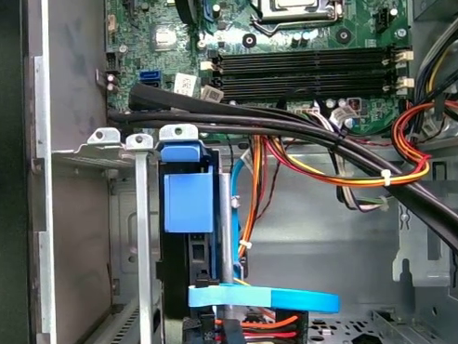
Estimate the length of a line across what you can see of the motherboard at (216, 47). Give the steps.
Actual size ~ 23.8 cm
Opposite edges: (107, 47), (405, 47)
Size in the image = 405 - 107 = 298 px
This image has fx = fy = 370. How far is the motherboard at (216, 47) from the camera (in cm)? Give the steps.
Depth = focal length * actual size / size in the image = 370 * 23.8 / 298 = 29.6 cm
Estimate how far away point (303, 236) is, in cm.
31.4
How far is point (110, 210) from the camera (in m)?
0.325
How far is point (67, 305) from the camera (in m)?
0.220
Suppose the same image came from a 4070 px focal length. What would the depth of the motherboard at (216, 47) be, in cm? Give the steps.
Depth = focal length * actual size / size in the image = 4070 * 23.8 / 298 = 325.1 cm
